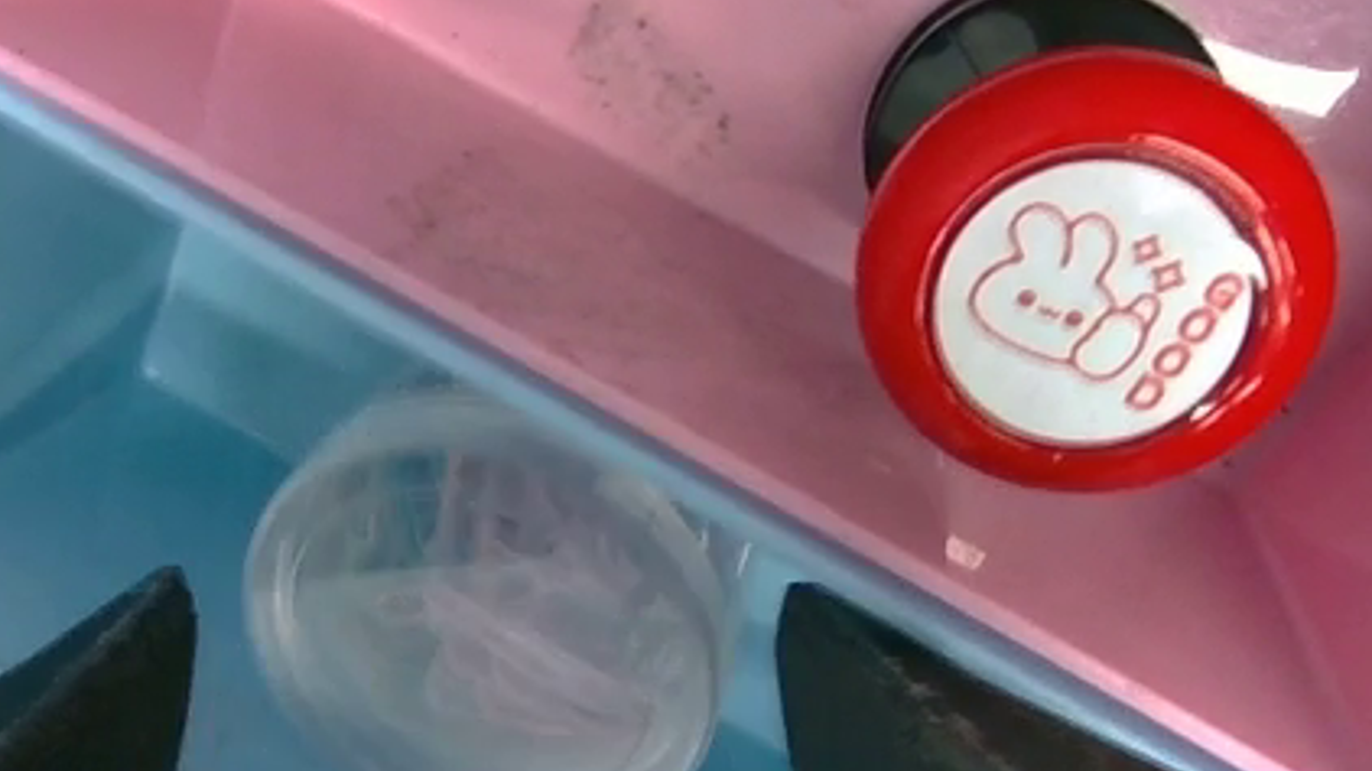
**Question:** Tell me the distance from the camera to the red cap seen at (1100, 242). Measure in inches.
**Answer:** 3.7 inches.

**Question:** Tell me how wide the red cap seen at (1100, 242) is. Measure in inches.
**Answer:** 1.4 inches.

**Question:** Say the depth of the pink bin seen at (544, 102). Measure in inches.
**Answer:** 7.1 inches.

**Question:** How far would I have to move to get from the red cap seen at (1100, 242) to the pink bin seen at (544, 102) in a straight line? Measure in inches.
**Answer:** 3.9 inches.

